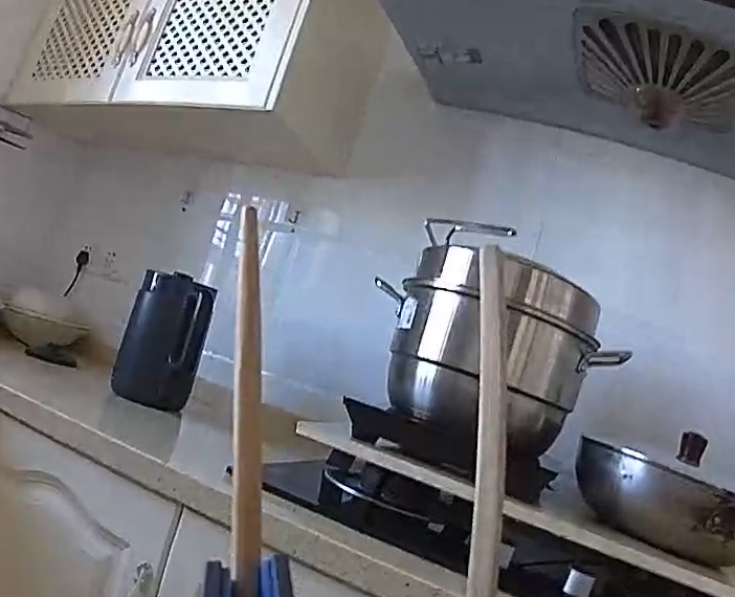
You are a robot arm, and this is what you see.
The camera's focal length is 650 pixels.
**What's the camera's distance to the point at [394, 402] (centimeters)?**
Roughly 83.9cm.

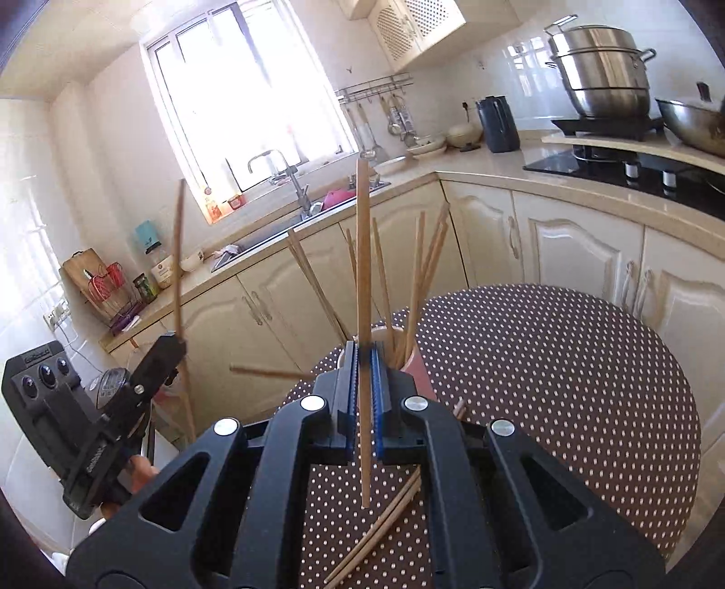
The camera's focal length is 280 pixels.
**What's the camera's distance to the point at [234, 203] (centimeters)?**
Roughly 136.6cm.

